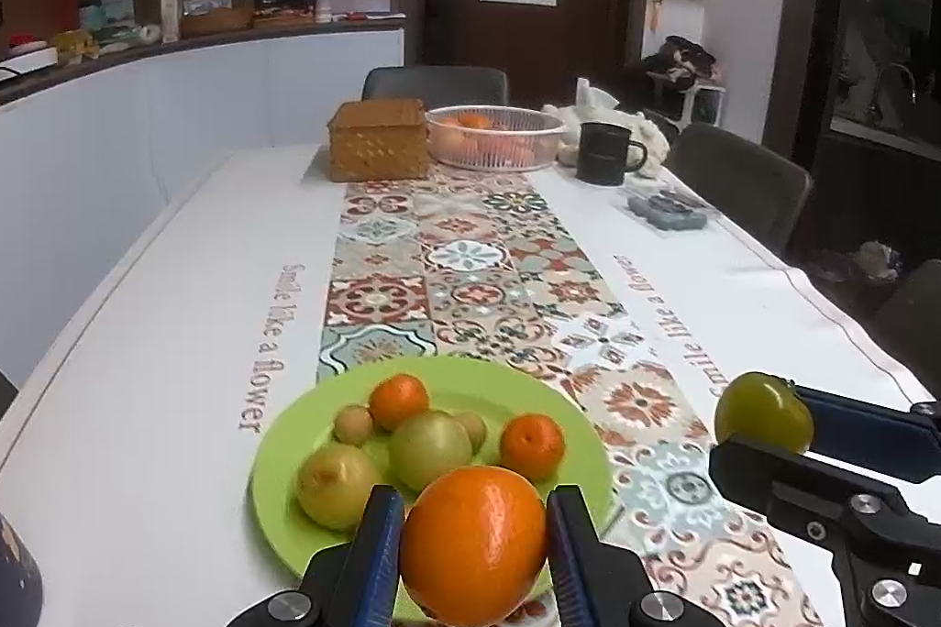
1. To pick up the orange at (472, 547), how wide is it across?
2.9 cm
2. What's the depth to the white basket?
90.7 cm
3. Measure how far the wicker box at (376, 138) and the orange at (472, 547) are from each other.
83.5 cm
